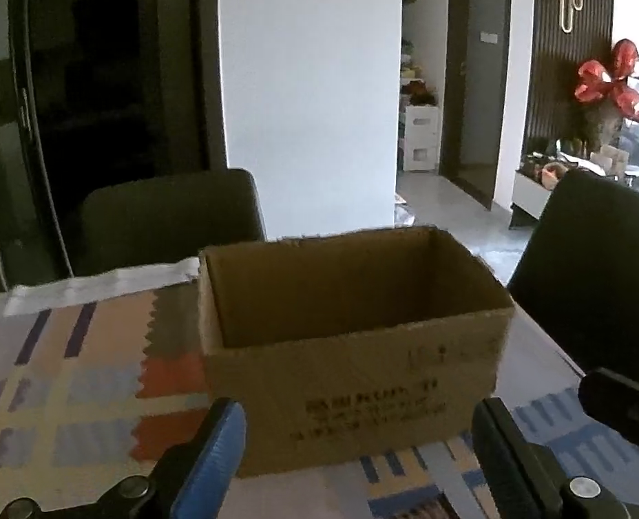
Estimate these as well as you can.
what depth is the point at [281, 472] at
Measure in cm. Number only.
33.7

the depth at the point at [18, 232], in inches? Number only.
57.1

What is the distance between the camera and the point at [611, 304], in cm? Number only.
66.4

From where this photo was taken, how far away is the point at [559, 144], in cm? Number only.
227.2

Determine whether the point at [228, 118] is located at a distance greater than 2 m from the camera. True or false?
false

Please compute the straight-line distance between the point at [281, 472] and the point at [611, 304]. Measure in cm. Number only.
68.1

